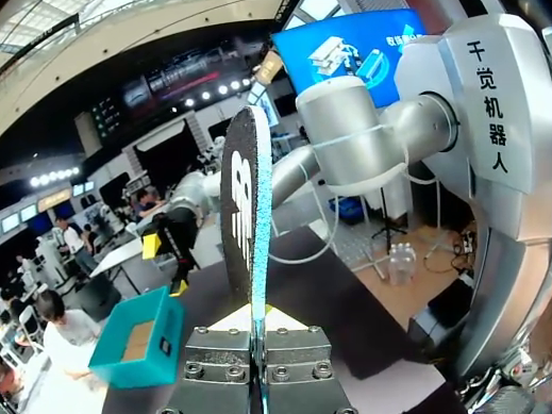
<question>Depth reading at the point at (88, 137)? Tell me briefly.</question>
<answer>The camera is 14 ft from the point at (88, 137).</answer>
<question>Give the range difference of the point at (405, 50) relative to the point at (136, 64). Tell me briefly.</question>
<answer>Just about -11 ft.</answer>
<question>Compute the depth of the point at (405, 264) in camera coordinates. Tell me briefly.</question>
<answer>It's about 4 ft away.</answer>
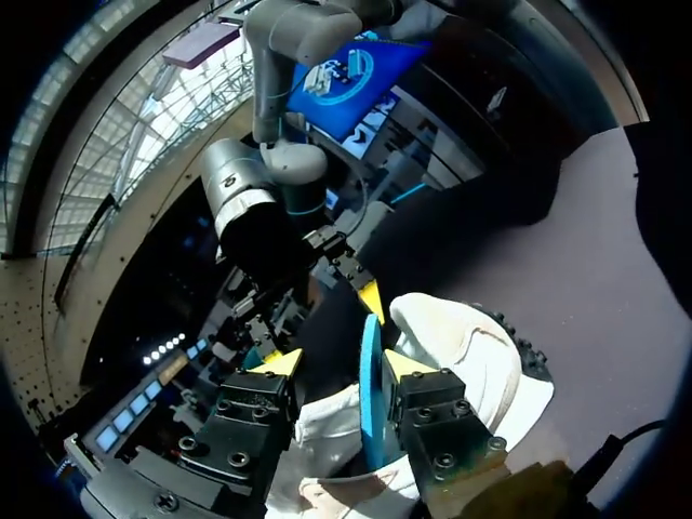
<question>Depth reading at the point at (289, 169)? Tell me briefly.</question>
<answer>The camera is 1 ft from the point at (289, 169).</answer>
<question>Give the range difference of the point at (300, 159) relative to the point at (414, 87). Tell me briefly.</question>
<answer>Just about -3 ft.</answer>
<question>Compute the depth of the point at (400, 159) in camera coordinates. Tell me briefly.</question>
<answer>It's about 7 ft away.</answer>
